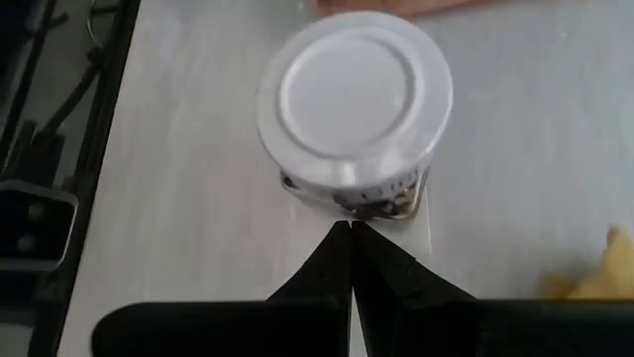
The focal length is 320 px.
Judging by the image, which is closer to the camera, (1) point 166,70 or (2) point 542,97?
(2) point 542,97

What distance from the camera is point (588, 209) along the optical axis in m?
0.150

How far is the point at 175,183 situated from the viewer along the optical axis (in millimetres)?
205

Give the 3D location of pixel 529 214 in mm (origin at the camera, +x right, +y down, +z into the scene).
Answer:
(100, 17, 155)

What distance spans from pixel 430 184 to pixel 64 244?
0.716 feet

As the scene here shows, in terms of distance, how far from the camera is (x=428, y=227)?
16.4 cm

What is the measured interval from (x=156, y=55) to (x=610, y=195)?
297 millimetres

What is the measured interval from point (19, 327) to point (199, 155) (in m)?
0.152

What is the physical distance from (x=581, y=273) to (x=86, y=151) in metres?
0.304

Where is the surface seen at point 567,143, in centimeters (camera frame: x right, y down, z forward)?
(12.3, -1.9, 16.1)

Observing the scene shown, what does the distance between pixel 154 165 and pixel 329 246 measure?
17.4 cm

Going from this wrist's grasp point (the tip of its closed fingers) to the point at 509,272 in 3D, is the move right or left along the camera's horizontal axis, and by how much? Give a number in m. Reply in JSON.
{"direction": "right", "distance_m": 0.077}

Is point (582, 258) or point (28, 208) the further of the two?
point (28, 208)

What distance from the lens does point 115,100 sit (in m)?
0.240

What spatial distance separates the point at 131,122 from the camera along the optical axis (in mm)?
229

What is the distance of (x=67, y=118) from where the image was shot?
0.740ft

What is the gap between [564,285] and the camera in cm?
14.3

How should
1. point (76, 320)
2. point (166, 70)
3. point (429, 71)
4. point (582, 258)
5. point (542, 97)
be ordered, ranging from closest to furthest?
point (429, 71) < point (582, 258) < point (542, 97) < point (76, 320) < point (166, 70)

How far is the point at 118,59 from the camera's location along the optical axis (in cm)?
25.2

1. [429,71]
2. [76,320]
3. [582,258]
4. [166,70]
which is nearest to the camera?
[429,71]

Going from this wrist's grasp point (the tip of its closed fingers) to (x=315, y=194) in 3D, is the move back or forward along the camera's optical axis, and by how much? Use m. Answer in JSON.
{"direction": "back", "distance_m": 0.033}

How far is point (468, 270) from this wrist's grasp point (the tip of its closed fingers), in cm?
7.8

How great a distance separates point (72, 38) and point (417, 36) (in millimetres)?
316

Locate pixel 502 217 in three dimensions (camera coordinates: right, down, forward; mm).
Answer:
(88, 18, 157)

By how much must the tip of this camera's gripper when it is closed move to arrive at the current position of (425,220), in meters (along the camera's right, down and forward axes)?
(0.042, 0.002, 0.056)

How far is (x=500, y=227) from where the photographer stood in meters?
0.156

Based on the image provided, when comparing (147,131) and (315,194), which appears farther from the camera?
(147,131)
